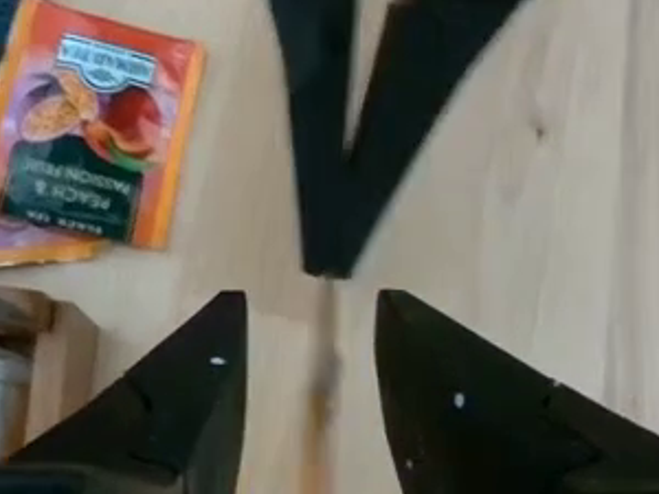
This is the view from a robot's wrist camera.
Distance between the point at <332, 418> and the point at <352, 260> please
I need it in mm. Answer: about 104 millimeters
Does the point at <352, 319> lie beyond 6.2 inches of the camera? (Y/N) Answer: Y
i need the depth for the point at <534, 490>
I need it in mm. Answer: about 63 millimeters
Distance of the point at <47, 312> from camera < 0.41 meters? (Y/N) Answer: Y
